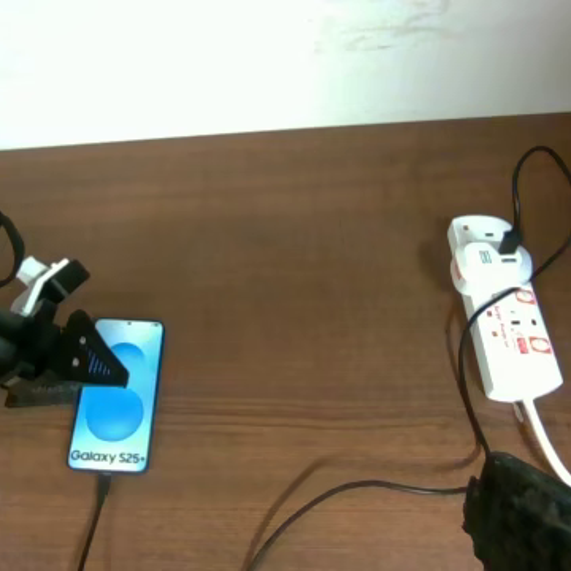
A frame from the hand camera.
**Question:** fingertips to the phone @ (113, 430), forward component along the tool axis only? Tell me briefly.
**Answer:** 31.5 cm along the approach axis.

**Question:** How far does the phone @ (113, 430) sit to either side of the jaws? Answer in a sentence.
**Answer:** It's 11.7 cm to the left.

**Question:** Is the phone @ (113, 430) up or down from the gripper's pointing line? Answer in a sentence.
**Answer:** It's down.

